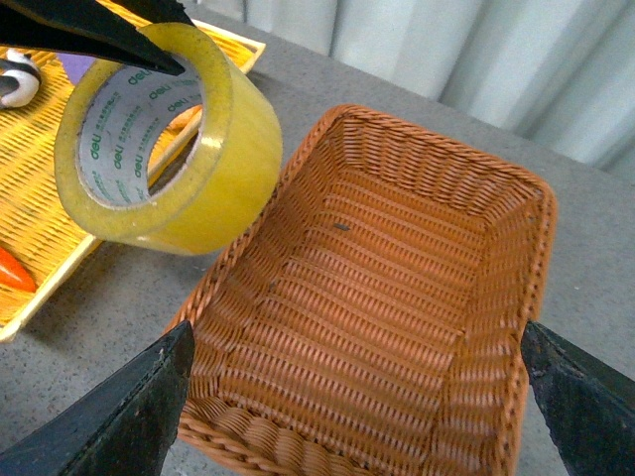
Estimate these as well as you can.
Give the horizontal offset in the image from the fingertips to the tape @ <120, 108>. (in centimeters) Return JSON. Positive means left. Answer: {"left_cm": 11.8}
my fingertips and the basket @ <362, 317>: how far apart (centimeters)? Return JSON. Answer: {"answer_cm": 25.0}
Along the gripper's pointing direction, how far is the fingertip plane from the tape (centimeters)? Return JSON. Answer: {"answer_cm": 14.9}
